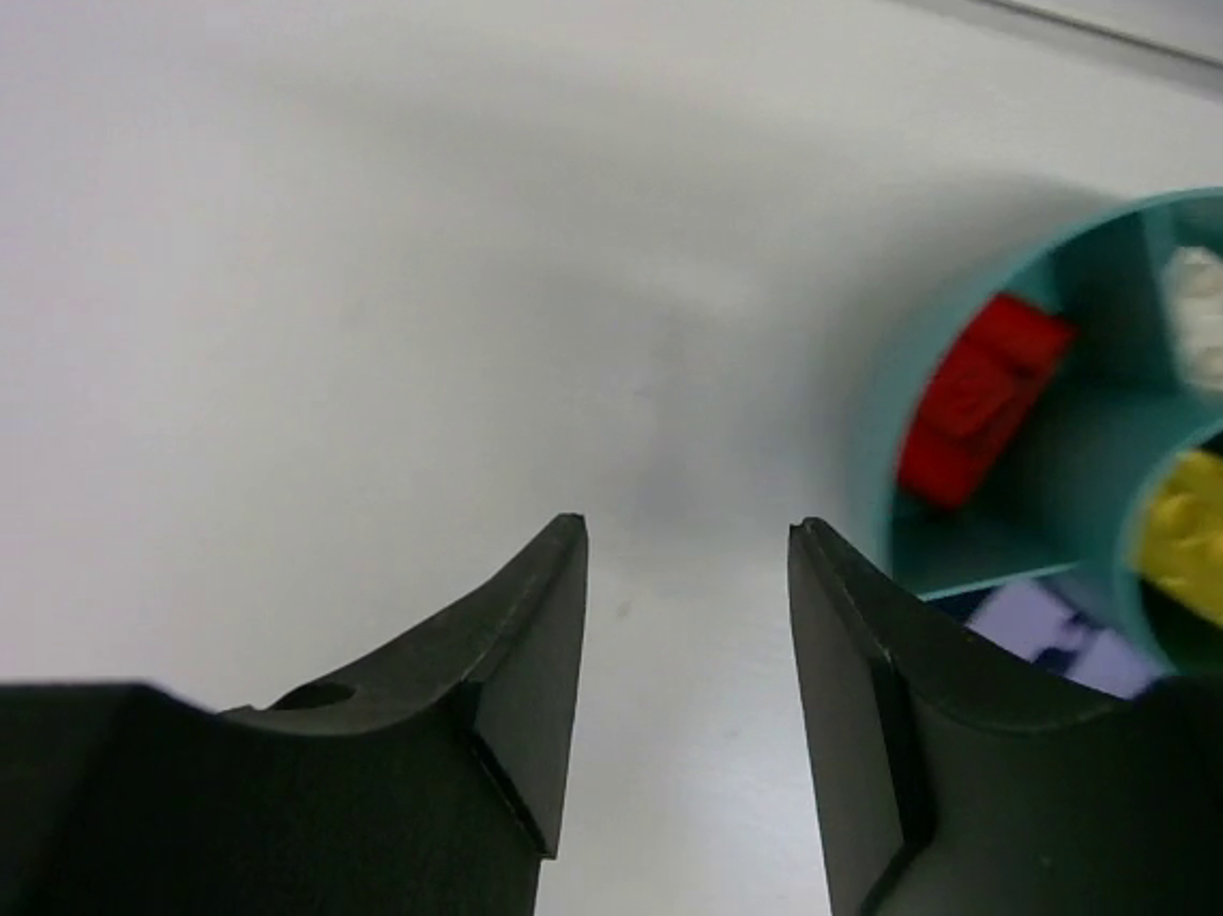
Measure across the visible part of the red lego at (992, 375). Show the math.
Physical size ≈ 5.8 cm
Opposite edges: (914, 492), (1036, 310)
Size in the image = √((1036 - 914)² + (492 - 310)²) = 219 px
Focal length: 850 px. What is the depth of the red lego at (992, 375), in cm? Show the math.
Depth = focal length · physical size / size in the image = 850 · 5.8 / 219 = 22.5 cm
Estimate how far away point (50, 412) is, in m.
0.288
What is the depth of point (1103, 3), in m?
0.274
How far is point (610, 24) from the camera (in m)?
0.268
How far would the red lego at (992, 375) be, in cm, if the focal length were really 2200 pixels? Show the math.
Depth = focal length · physical size / size in the image = 2200 · 5.8 / 219 = 58.3 cm
